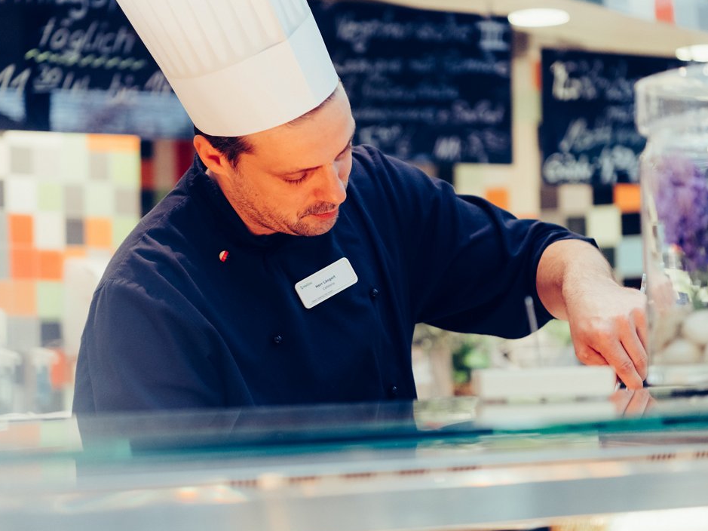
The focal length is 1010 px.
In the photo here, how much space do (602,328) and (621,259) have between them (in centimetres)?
350

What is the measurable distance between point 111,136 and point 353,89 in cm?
91

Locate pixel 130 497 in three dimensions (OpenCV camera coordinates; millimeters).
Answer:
(-116, 121, 527)

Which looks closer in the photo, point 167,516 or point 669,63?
point 167,516

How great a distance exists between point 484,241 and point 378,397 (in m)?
0.35

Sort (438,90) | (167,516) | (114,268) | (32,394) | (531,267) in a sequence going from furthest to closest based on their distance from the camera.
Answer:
(438,90)
(32,394)
(531,267)
(114,268)
(167,516)

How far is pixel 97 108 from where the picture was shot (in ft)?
10.8

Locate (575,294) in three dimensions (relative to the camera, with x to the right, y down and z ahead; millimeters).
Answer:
(295, 39, 1355)

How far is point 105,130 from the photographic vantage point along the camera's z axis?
10.9ft

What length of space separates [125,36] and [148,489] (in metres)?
3.03

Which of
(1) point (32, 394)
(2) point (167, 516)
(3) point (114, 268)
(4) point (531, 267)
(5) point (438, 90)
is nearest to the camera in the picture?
(2) point (167, 516)

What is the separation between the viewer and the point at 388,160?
1.78 meters

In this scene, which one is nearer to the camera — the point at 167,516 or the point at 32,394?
the point at 167,516

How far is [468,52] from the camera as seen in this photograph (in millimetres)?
3968

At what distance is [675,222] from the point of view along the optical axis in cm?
77

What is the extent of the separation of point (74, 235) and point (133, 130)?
456 millimetres

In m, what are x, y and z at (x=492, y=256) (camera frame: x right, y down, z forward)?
(0.23, -0.02, 1.71)

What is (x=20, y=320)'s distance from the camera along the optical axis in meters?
3.38

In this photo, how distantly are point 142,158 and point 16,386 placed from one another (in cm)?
94

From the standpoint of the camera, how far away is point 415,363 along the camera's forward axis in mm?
3540

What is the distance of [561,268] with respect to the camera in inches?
60.0

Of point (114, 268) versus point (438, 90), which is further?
point (438, 90)

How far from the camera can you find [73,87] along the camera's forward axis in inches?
129
